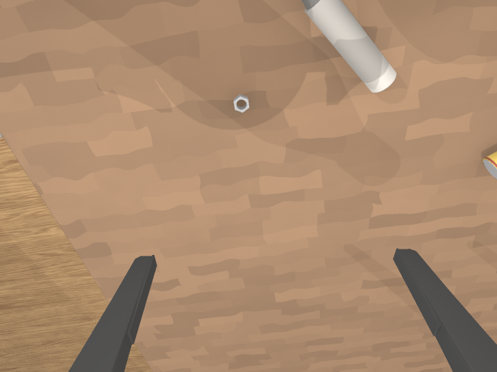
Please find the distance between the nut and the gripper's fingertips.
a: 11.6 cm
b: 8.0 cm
a
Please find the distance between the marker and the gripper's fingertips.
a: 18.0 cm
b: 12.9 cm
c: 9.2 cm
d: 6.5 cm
b
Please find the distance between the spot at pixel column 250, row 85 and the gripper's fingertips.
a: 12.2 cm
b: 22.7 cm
a
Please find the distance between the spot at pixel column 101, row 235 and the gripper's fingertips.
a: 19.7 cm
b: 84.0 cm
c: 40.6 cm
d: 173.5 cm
a
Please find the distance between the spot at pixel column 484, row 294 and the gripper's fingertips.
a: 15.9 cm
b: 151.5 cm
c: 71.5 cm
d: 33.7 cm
d
